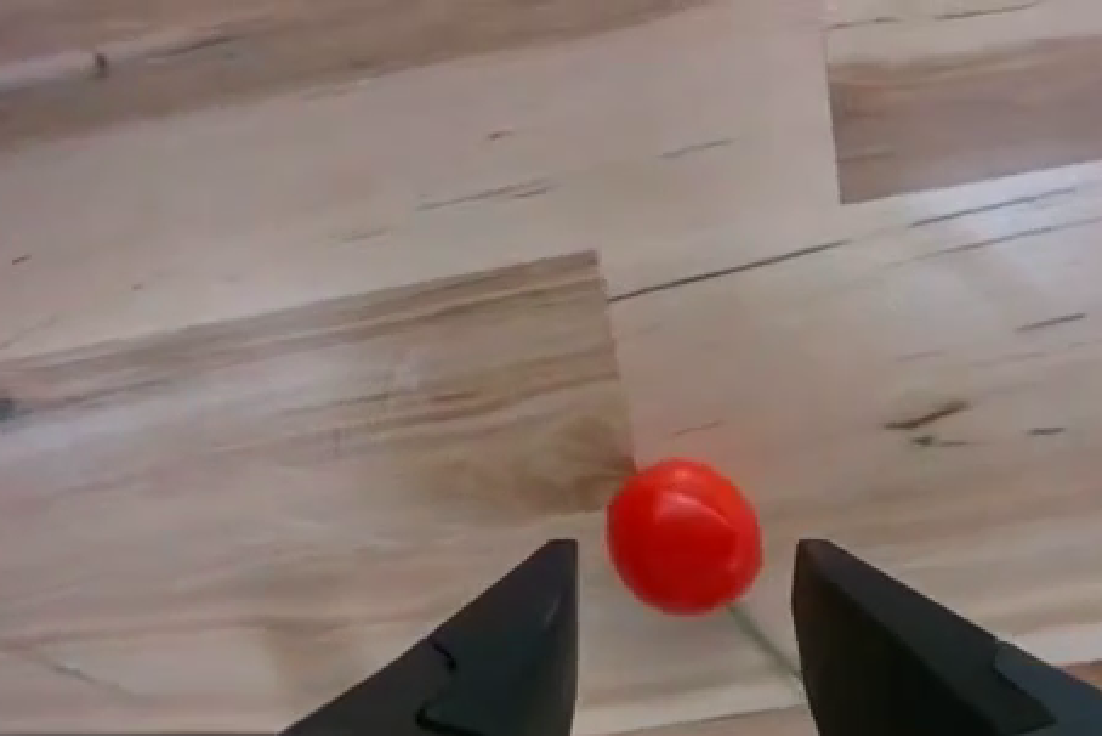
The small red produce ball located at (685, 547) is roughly 0.02 m across.
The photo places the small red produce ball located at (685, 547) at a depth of 0.13 m.
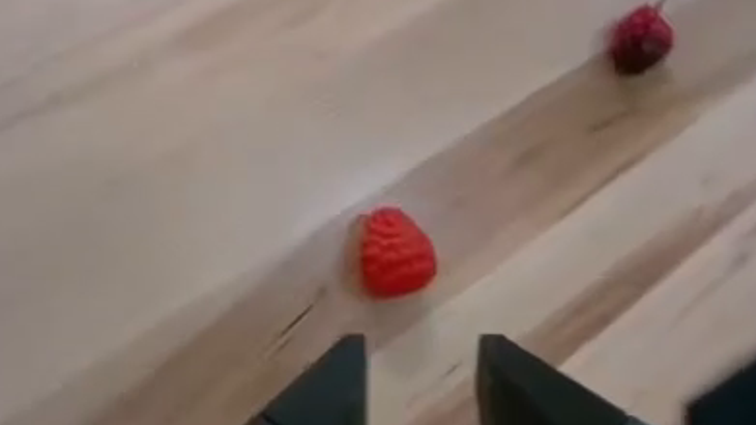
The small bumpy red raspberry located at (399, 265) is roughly 0.02 m across.
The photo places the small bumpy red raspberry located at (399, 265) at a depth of 0.19 m.
